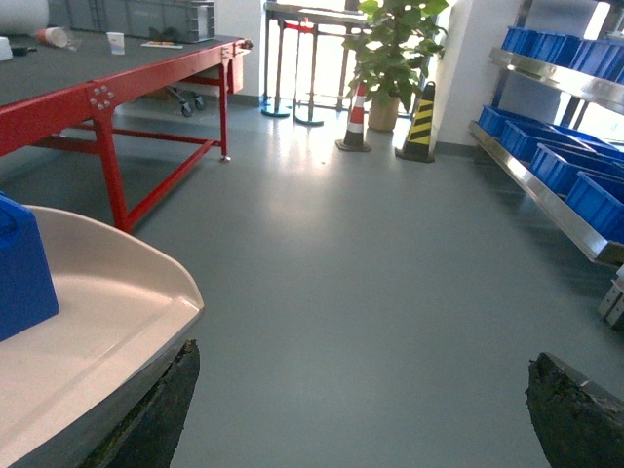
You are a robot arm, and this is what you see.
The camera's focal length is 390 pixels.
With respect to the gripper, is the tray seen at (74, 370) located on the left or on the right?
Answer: Left.
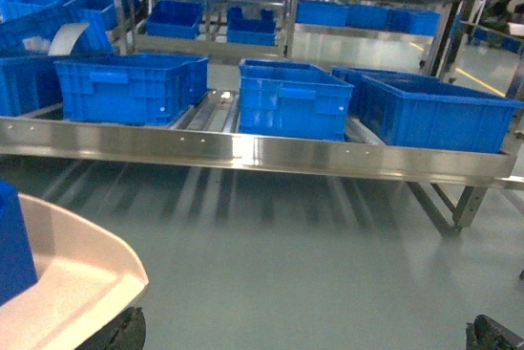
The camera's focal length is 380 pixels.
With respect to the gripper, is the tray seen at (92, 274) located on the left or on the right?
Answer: Left.
